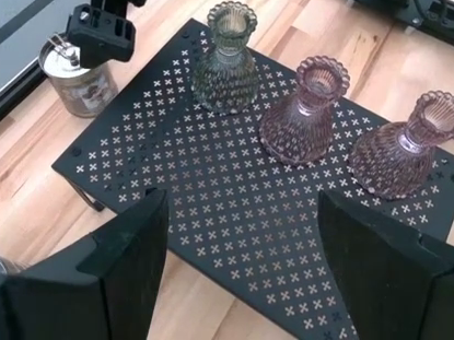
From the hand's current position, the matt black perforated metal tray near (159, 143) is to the left.
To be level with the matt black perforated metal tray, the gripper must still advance 8.3 inches.
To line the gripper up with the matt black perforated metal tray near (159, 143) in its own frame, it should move 2.4 inches left and 2.1 inches down.
